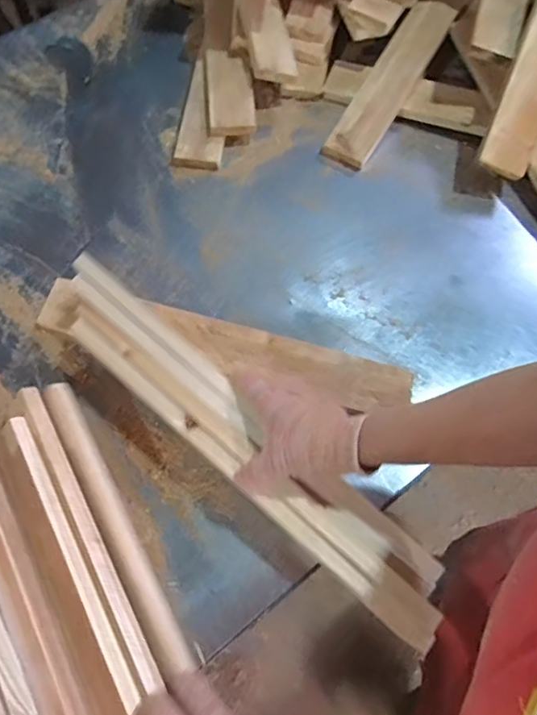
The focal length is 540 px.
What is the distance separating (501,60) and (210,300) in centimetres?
57.3

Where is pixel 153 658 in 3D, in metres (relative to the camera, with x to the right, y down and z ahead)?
(-0.108, 0.284, 0.509)

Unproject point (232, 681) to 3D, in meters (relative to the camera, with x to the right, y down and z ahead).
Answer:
(-0.080, 0.723, 1.209)

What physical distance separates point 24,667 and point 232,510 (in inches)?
9.97

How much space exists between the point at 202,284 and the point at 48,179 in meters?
0.314

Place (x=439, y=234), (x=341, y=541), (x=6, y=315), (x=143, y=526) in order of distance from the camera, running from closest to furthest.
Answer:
(x=341, y=541)
(x=143, y=526)
(x=6, y=315)
(x=439, y=234)

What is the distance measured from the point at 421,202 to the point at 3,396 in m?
0.671

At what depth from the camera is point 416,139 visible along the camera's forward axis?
0.883 m

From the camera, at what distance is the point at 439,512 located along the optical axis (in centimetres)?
134.3

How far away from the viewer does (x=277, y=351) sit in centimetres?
68.4

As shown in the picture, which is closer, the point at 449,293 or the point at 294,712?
the point at 449,293

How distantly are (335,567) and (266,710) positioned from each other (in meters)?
0.868

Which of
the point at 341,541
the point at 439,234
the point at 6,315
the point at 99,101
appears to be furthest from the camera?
the point at 99,101

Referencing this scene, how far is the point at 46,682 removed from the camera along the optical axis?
0.473 meters

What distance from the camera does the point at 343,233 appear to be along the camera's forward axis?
0.798 metres

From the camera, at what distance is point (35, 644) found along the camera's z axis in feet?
1.594

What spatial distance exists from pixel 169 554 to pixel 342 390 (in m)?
0.278

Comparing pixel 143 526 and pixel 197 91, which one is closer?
pixel 143 526

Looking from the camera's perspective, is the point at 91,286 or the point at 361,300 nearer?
the point at 91,286

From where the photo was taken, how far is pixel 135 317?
62.0 centimetres

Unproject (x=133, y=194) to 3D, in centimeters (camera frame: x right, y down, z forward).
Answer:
(-20.7, -24.9, 81.2)

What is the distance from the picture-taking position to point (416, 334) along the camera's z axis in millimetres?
728

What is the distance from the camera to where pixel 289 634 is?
1230mm
